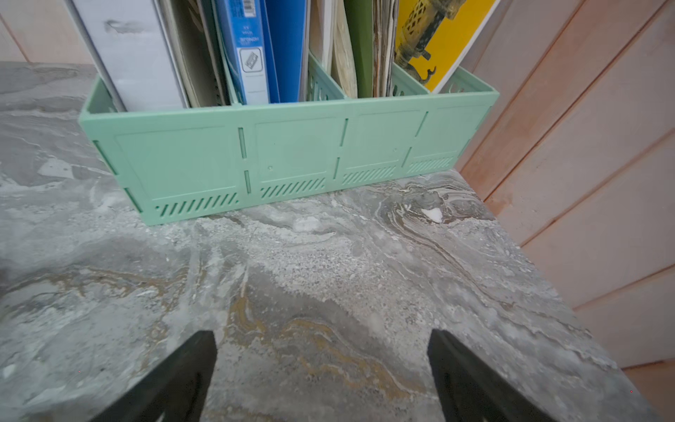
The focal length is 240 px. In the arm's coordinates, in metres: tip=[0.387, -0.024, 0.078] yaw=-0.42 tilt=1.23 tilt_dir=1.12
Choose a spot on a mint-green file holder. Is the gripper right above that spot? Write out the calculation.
Mint-green file holder: at (292, 153)
Spot straight below the gripper: (313, 378)
Offset right in the image ≈ -0.026 m
Offset up in the image ≈ 0.131 m
Image right, in the arm's axes = (cos(yaw), sin(yaw)) = (cos(-0.42), sin(-0.42)) = (0.913, -0.408)
Image up, in the arm's axes = (-sin(yaw), cos(yaw)) = (0.408, 0.913)
Move = offset right × image right + offset up × image up = -0.026 × (0.913, -0.408) + 0.131 × (0.408, 0.913) = (0.030, 0.130) m
Goal = tip + move = (0.387, -0.024) + (0.030, 0.130) = (0.417, 0.106) m
Length of the move = √(0.030² + 0.130²) = 0.133 m
Lined up (within 0.02 m)? 0.133 ≥ 0.02, so no
